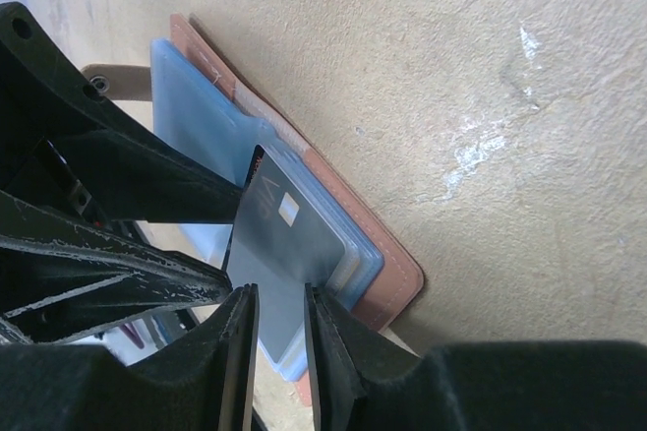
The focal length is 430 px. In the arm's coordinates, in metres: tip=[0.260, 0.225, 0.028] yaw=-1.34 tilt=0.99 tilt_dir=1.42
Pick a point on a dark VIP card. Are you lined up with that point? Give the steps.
Dark VIP card: at (287, 246)
Where the gripper would land, going straight down: (336, 280)
Offset right in the image ~ -0.016 m
Offset up in the image ~ 0.010 m
Image right, in the arm's axes = (cos(yaw), sin(yaw)) = (cos(-1.34), sin(-1.34)) = (0.229, -0.973)
Image up, in the arm's axes = (-sin(yaw), cos(yaw)) = (0.973, 0.229)
Move = offset right * image right + offset up * image up = -0.016 * (0.229, -0.973) + 0.010 * (0.973, 0.229) = (0.006, 0.018) m
Goal = tip + move = (0.260, 0.225) + (0.006, 0.018) = (0.266, 0.243) m
Length of the move = sqrt(0.006**2 + 0.018**2) = 0.019 m
Lined up (within 0.02 m)? 0.019 < 0.02, so yes
